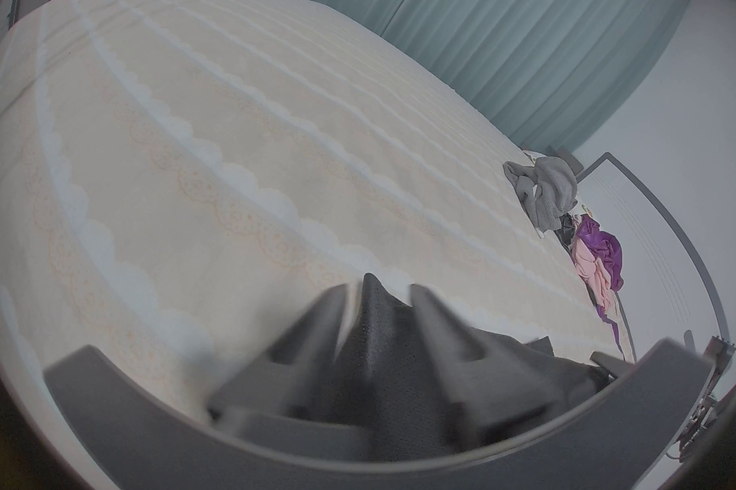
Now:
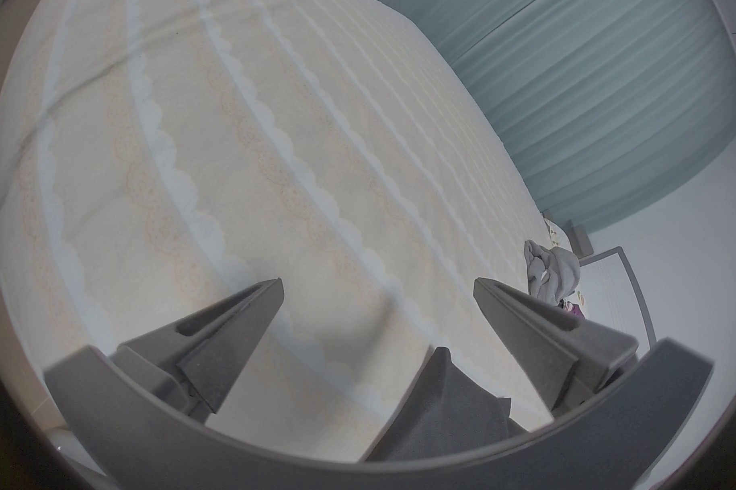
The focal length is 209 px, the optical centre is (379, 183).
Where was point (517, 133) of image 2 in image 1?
[467, 78]
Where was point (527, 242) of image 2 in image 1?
[505, 164]
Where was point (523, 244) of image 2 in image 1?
[501, 166]
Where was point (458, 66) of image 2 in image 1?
[389, 33]
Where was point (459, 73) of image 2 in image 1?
[391, 40]
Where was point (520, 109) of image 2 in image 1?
[462, 55]
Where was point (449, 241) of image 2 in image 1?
[379, 158]
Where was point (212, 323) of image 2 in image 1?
on the gripper
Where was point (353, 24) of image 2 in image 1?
[245, 7]
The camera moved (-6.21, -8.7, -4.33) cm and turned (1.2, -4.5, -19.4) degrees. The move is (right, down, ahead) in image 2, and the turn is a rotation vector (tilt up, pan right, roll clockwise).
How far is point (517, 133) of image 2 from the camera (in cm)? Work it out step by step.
Same point in image 1: (467, 78)
Lens distortion: too large to triangulate
Estimated depth ≈ 127.6 cm
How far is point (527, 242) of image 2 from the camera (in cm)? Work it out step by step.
Same point in image 1: (505, 164)
Lens distortion: too large to triangulate
Estimated depth ≈ 49.7 cm
